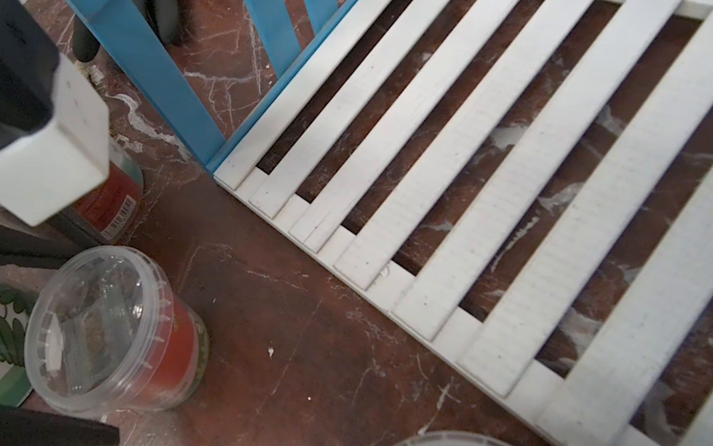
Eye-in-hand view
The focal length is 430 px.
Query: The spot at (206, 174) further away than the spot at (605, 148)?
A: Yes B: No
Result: A
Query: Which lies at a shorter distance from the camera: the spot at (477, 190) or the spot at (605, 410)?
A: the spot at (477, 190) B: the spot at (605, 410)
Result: B
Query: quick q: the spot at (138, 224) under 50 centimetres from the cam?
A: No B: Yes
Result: B
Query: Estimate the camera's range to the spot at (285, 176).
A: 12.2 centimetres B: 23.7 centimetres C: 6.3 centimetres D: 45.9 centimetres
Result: B
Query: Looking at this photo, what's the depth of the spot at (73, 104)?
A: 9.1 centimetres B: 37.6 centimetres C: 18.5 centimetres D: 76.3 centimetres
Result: A
